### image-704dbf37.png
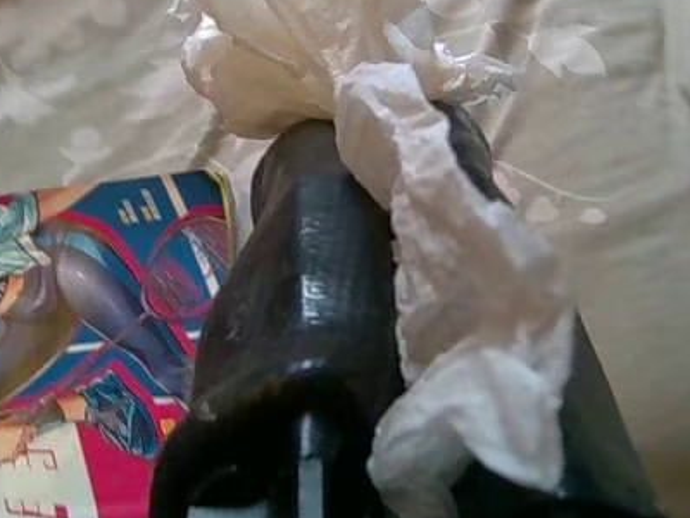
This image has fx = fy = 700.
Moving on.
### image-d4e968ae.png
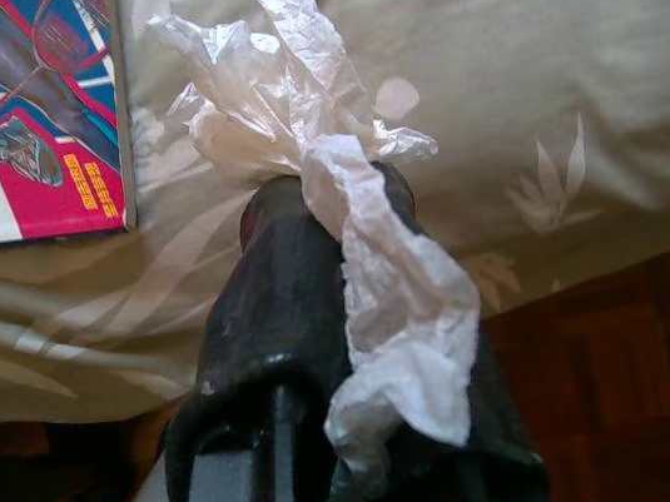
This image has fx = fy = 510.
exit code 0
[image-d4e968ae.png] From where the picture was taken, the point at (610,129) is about 27.0 centimeters away.
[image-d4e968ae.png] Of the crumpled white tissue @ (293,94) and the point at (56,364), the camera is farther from the point at (56,364).
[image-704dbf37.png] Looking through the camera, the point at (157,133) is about 34.7 centimeters away.
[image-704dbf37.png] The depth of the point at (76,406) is 29.5 centimeters.
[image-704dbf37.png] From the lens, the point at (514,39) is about 34.6 centimeters away.
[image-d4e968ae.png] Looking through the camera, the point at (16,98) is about 24.1 centimeters away.
